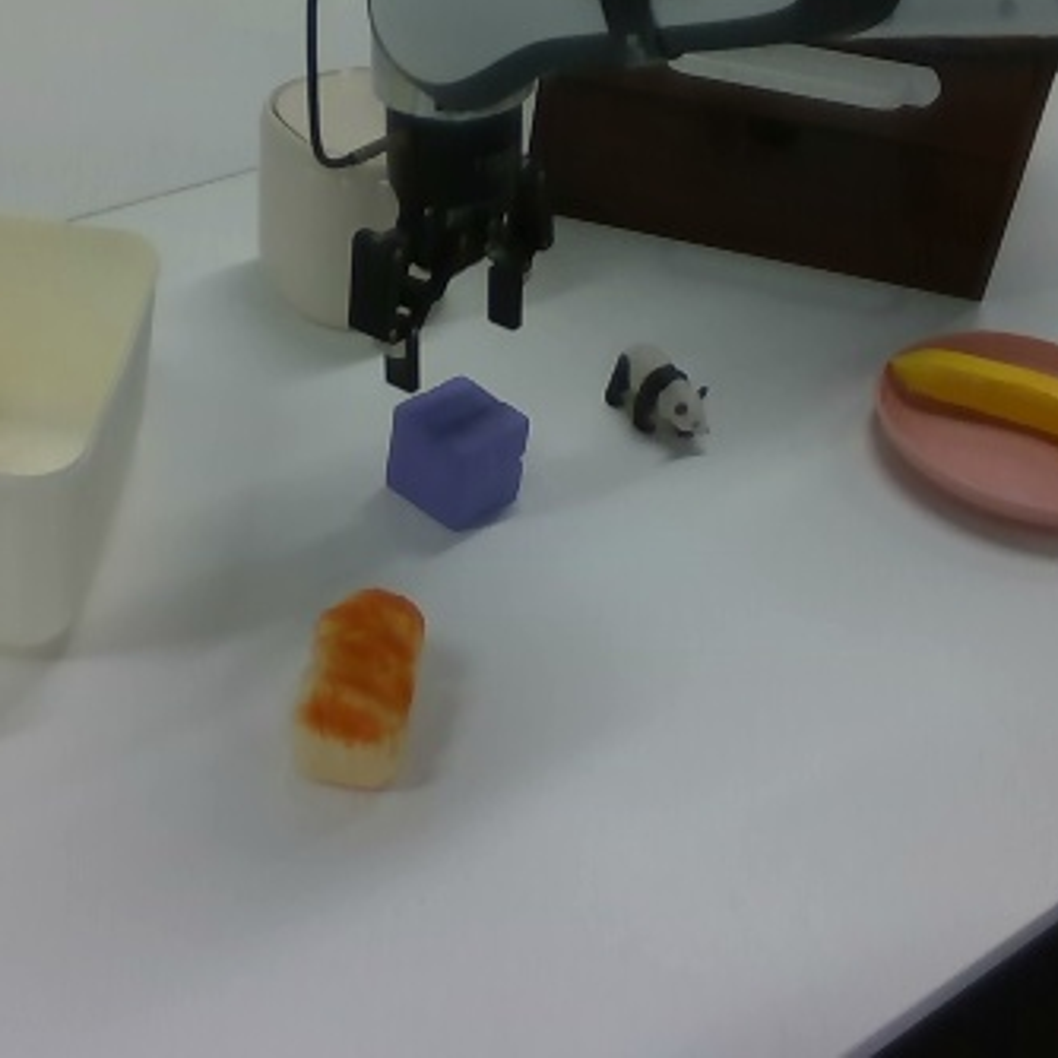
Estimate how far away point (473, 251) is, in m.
1.083
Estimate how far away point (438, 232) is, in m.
1.053
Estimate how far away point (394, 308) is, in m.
1.043
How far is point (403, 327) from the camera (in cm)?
106.0
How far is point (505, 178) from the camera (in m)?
1.037
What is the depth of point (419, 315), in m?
1.063
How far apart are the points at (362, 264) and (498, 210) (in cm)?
9.5
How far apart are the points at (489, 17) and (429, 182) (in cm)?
20.5
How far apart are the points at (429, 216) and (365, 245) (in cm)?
3.9
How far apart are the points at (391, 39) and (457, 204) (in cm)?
18.1
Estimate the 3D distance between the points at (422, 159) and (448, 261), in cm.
6.4
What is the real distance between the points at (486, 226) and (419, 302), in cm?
5.9
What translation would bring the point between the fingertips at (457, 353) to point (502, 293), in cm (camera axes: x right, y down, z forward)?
2.7, -3.5, 1.8
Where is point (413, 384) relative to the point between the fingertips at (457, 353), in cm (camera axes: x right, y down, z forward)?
-2.6, 1.7, -3.9
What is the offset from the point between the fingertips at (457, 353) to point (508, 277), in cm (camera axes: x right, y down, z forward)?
3.0, -4.4, 0.9
